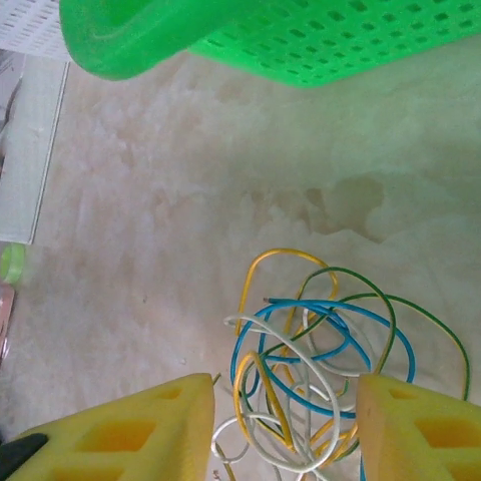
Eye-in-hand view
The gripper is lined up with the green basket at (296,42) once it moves 0 cm to the right and 8 cm up.
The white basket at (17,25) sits 36 cm from the gripper's fingertips.
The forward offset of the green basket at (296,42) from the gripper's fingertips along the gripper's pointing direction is 8 cm.
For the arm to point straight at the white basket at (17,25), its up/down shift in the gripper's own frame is 9 cm up.
